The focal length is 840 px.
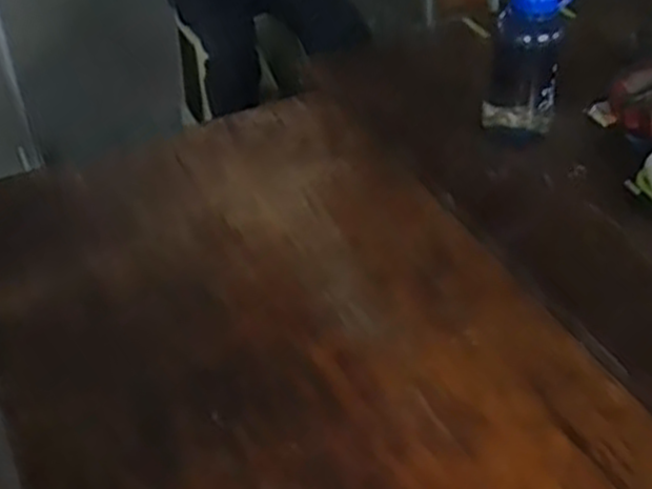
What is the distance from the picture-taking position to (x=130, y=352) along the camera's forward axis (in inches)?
40.76

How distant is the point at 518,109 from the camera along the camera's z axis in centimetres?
137.2

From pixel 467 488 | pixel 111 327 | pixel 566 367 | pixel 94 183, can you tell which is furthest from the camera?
pixel 94 183

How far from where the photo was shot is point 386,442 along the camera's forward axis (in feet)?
2.967

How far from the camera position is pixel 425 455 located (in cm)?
89.1

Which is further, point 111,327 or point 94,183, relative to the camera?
point 94,183

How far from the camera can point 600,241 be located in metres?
1.204

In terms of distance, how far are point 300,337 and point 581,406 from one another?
348mm

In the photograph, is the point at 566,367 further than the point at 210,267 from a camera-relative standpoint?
No

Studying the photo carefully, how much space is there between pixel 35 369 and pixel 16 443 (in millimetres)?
109

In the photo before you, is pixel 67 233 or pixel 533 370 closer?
pixel 533 370

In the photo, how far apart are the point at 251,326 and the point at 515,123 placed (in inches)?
23.76

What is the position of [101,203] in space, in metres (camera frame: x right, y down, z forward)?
(-0.334, -0.060, 1.306)

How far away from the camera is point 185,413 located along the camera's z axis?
95.3 centimetres

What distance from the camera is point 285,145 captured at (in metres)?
1.377

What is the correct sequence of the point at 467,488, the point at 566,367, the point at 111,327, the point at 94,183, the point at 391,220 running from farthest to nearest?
the point at 94,183
the point at 391,220
the point at 111,327
the point at 566,367
the point at 467,488

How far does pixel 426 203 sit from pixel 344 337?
29.9 cm

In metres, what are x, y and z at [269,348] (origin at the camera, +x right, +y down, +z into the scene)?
(-0.068, 0.127, 1.028)

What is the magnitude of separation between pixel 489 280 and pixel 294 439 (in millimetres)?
323

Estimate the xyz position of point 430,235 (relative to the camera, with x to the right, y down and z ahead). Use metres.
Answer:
(0.144, -0.013, 1.152)

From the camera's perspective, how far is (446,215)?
3.904 ft

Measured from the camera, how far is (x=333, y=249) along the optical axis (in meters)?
1.153

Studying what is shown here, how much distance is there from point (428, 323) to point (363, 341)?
8.5 cm
